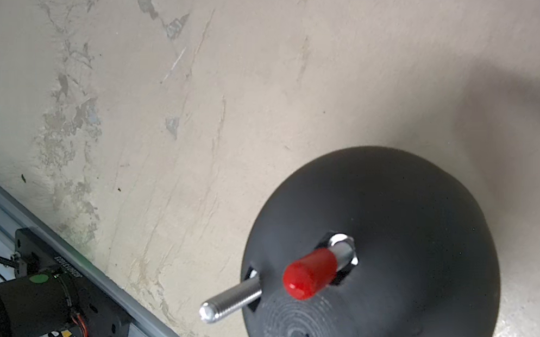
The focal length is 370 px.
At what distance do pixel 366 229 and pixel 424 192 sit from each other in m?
0.03

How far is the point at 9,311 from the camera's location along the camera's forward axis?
411 millimetres

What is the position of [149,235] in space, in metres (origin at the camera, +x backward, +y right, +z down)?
(-0.376, -0.107, 0.061)

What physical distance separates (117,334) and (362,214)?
1.219ft

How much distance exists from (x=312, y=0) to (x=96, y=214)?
30.6cm

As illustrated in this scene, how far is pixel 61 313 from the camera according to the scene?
1.441ft

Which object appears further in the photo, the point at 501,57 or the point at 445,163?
the point at 445,163

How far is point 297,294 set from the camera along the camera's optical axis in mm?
102

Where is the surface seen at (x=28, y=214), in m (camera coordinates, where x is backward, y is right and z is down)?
(-0.522, -0.279, 0.058)

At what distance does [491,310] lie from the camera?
0.12m

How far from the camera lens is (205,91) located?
0.31 meters

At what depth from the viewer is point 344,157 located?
147mm

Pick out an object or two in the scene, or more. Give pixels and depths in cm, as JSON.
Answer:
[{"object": "red sleeve", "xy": [309, 275], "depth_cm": 10.0}]

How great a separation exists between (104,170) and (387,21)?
0.31 metres

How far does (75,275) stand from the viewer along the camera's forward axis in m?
0.46

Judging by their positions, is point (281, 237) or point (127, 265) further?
point (127, 265)

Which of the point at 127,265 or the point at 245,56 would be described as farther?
the point at 127,265

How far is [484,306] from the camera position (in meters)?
0.12
